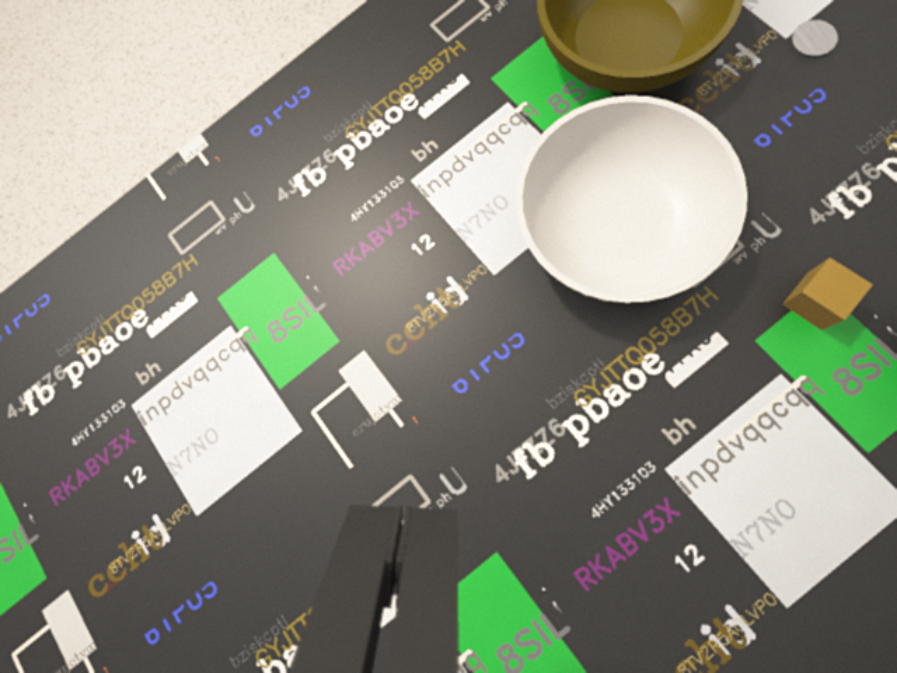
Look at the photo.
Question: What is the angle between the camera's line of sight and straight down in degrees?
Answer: 15 deg.

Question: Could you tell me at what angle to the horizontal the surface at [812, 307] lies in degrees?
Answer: 89 deg.

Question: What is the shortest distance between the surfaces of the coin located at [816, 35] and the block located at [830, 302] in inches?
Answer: 5 inches.

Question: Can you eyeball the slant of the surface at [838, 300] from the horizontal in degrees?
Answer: 0 deg.

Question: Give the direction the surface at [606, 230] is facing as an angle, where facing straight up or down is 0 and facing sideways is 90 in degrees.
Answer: 0 deg.

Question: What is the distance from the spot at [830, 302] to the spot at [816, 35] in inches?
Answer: 6 inches.

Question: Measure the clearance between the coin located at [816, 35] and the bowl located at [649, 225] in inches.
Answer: 3 inches.

